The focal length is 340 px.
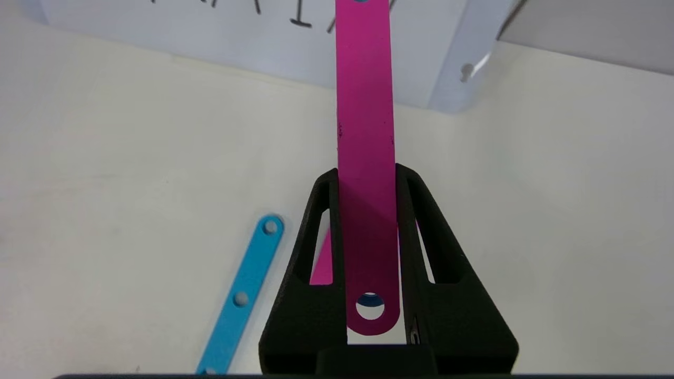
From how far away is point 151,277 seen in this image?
23.6 cm

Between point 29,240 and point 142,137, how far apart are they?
103 mm

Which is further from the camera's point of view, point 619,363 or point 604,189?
point 604,189

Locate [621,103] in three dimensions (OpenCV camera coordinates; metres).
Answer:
(0.234, -0.075, 0.283)

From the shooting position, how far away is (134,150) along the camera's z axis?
256 millimetres

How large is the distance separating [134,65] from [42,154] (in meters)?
0.095

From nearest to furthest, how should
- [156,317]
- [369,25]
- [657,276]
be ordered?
[369,25], [156,317], [657,276]

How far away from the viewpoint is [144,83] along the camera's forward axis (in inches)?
10.56

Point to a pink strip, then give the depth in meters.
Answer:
[365, 105], 0.115 meters

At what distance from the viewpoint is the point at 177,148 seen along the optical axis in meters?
0.258

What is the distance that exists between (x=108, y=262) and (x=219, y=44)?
0.588 ft

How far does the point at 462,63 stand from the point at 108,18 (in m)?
0.274

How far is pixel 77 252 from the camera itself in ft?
0.778

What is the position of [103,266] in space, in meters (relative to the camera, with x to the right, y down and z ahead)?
(-0.164, 0.050, 0.236)

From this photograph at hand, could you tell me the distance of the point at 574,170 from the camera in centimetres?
26.9

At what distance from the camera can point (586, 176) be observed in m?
0.268

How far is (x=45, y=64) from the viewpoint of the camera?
0.269 m

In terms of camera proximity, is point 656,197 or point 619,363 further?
point 656,197
